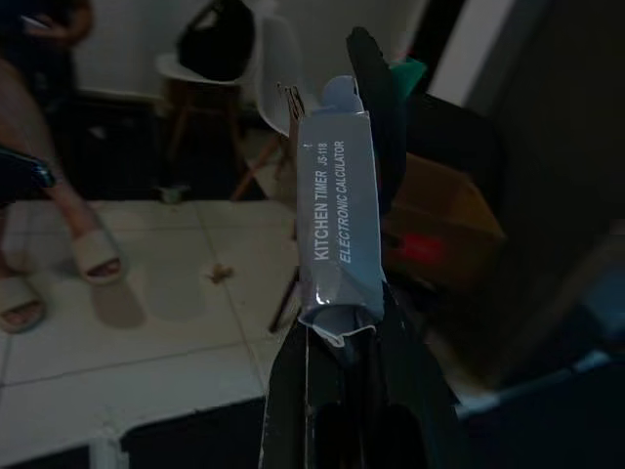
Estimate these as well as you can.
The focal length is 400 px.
Give me the range from the camera to the package at (336, 220).
A) 8.7 centimetres B) 4.3 centimetres C) 17.4 centimetres
Answer: A)
Is point (160, 418) at a shallower depth than point (368, 220)?
A) Yes B) No
Answer: B)
Give the 3D distance separating point (548, 325) and the package at (336, 220).
A) 53.5 centimetres B) 111.3 centimetres C) 25.7 centimetres
Answer: B)
Could you estimate how far point (548, 325) is from the camera?
A) 99.8 centimetres B) 206.0 centimetres
Answer: A)
When you look at this photo, can you tell me which of the two, point (407, 238) or point (127, 299), is positioned farther away from the camera that took it?
A) point (127, 299) B) point (407, 238)
Answer: A)
How far from the camera would you say point (128, 325) is?
A) 173.5 centimetres B) 473.6 centimetres C) 286.6 centimetres D) 105.0 centimetres
Answer: D)
What distance is point (187, 371) from the camera at?
A) 63.6 centimetres B) 98.3 centimetres
Answer: B)
